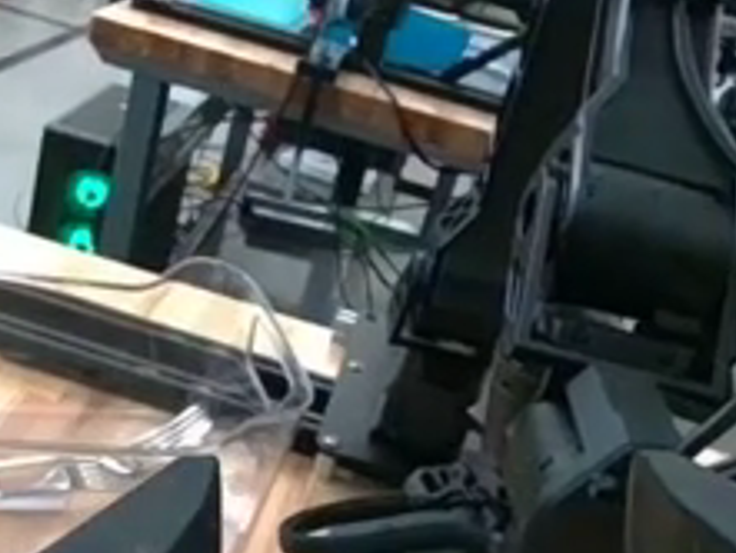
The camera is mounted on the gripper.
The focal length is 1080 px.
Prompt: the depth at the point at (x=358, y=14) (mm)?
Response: 1794

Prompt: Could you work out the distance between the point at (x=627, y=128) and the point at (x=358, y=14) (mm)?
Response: 1455

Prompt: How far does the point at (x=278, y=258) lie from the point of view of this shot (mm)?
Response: 2850

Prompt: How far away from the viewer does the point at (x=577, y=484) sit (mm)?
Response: 322

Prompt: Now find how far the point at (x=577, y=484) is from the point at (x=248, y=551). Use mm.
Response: 296

